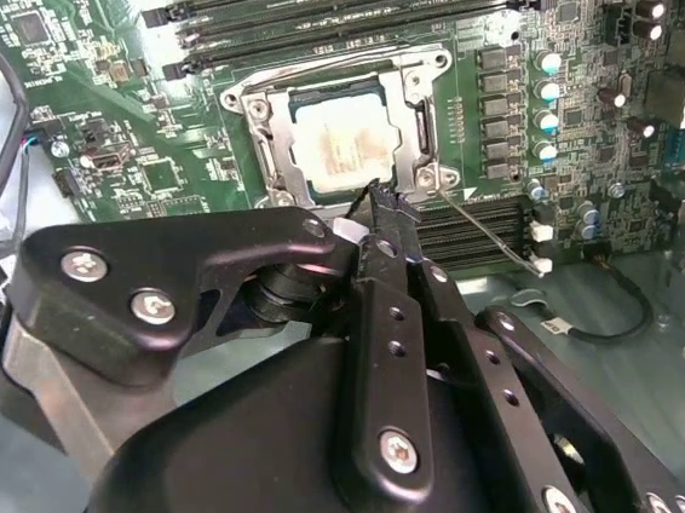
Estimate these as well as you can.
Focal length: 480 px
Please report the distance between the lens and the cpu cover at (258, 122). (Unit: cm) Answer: The cpu cover at (258, 122) sits about 21.5 cm away.
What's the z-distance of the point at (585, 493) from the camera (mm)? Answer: 88 mm from the camera.
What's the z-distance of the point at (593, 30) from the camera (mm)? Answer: Looks like 196 mm.
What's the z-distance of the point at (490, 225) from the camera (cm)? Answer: I'd say 24.6 cm.
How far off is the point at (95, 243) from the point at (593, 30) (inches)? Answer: Roughly 8.3 in in a straight line.
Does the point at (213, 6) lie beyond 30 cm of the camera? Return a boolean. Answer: false
